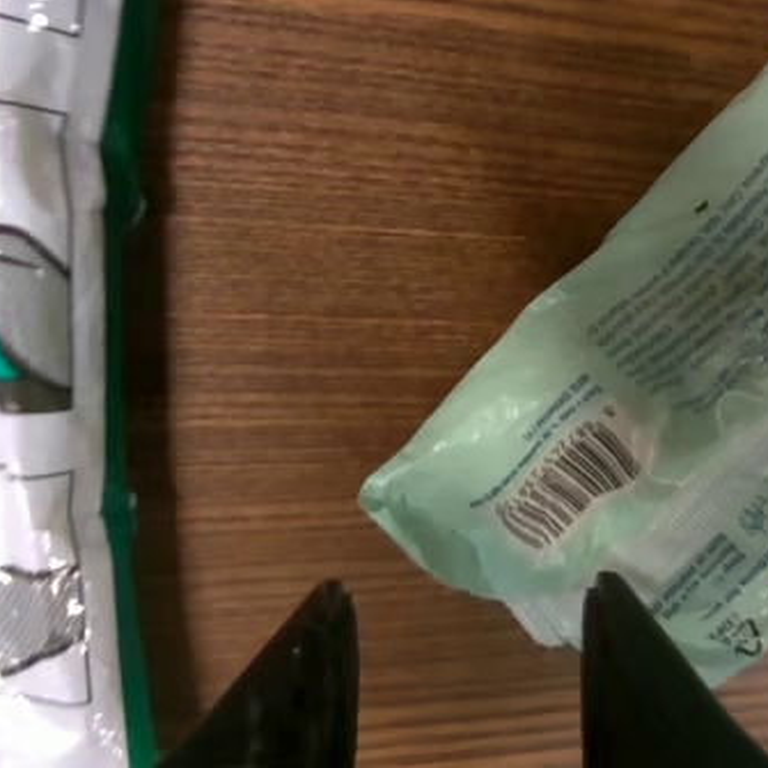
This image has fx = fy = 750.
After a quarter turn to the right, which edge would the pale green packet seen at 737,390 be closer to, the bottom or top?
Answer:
Bottom
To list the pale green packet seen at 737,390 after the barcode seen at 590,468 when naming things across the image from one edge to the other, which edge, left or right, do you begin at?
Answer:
Left
